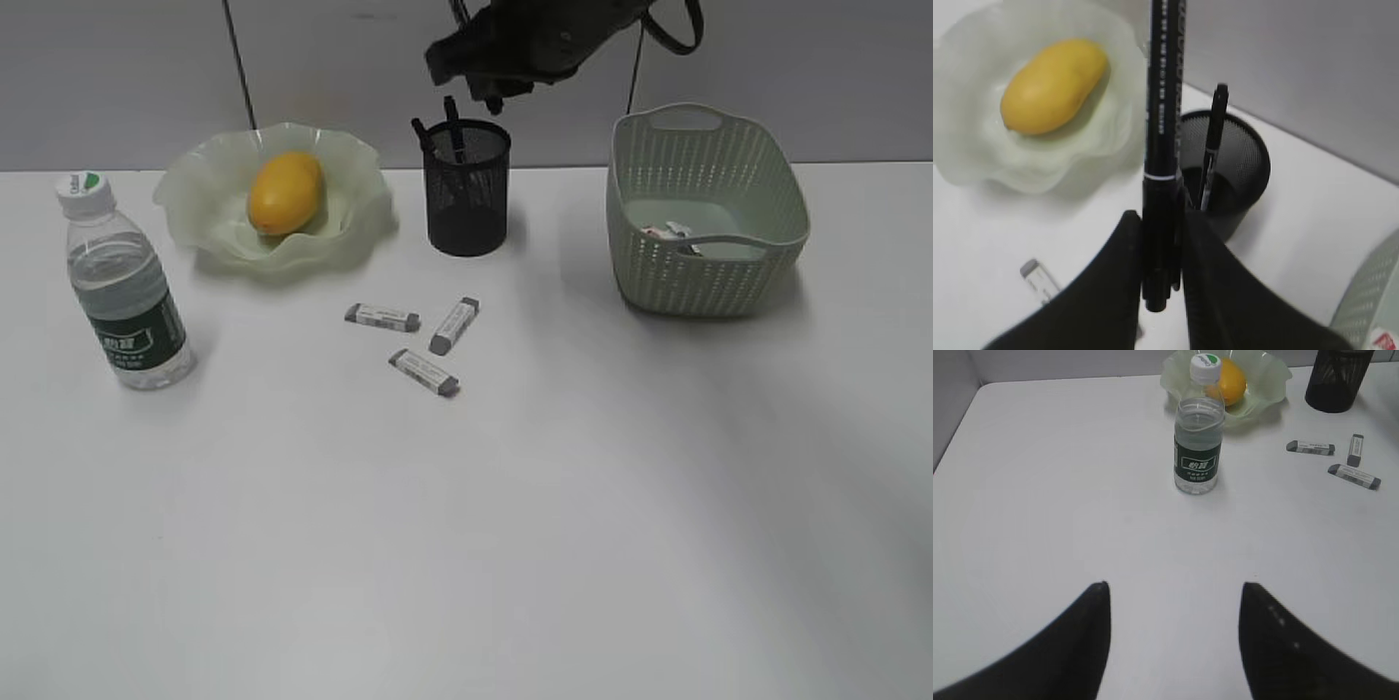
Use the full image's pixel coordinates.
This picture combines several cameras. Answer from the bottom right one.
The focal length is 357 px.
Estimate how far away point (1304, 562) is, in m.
0.41
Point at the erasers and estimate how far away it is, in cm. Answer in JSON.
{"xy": [1310, 448], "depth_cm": 52.5}
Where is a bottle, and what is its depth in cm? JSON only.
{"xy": [1198, 444], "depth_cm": 41.6}
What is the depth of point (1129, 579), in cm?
39.5
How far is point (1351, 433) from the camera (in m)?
0.56
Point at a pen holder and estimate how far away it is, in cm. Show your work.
Position in the image: (1337, 379)
Endpoints: (1312, 370), (1360, 384)
Size in the image = √((1360 − 1312)² + (384 − 370)²) = 50 px
True size ≈ 7.7 cm
Distance = focal length × true size ÷ size in the image = 357 × 7.7 ÷ 50 = 55.0 cm
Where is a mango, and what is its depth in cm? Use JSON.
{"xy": [1232, 381], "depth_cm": 56.9}
